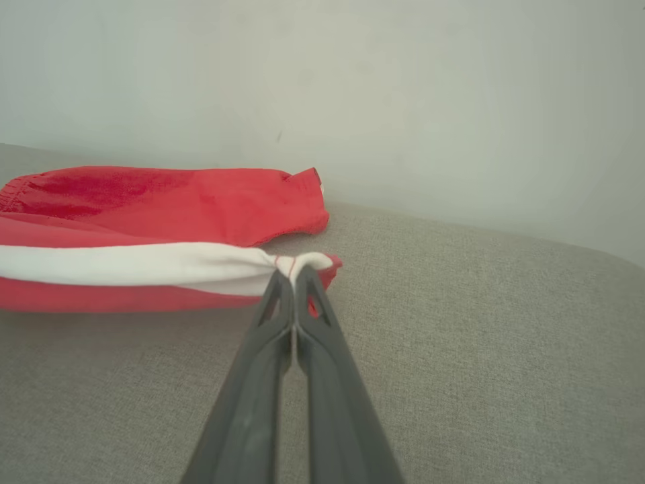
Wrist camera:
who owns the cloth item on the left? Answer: Can't tell who owns it from the photo.
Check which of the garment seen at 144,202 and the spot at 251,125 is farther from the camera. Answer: the spot at 251,125
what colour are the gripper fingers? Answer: dark grey
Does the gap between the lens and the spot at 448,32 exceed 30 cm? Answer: yes
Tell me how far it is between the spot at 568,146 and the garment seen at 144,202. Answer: 52.5 cm
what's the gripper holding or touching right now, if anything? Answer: edge of the red and white fabric
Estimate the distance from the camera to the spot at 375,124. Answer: 48.4 cm
